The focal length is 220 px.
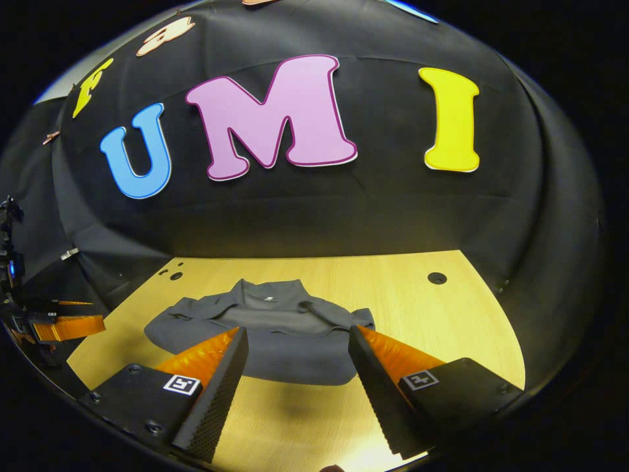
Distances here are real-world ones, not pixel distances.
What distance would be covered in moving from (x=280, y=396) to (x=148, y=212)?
0.706 m

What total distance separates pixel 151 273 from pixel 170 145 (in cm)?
62.0

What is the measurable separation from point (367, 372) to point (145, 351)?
520 millimetres

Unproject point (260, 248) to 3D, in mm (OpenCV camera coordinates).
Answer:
(-165, 44, 629)

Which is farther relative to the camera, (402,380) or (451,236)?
(451,236)

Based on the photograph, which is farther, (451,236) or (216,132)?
(451,236)

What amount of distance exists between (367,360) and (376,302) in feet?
1.163

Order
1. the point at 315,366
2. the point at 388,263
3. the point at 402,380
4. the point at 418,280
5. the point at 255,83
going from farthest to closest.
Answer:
the point at 388,263 → the point at 418,280 → the point at 255,83 → the point at 315,366 → the point at 402,380

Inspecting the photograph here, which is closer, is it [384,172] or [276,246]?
[384,172]

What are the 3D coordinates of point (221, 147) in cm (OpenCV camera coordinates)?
(-20.8, -23.6, 41.3)

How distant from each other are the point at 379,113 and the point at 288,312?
512 mm

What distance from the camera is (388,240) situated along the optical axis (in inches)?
22.13

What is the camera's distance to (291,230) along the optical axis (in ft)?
1.868

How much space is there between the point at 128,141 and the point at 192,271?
0.550 meters

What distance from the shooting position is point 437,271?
1.587 ft

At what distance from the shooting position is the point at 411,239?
552 millimetres

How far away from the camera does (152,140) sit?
0.387m

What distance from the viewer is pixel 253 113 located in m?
0.365

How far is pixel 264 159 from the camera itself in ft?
1.420

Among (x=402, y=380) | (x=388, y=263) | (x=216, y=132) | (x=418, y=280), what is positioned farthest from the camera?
(x=388, y=263)

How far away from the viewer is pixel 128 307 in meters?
0.454

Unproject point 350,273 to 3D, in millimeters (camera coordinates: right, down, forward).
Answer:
(97, 111, 540)

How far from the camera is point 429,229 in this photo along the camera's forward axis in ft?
1.712
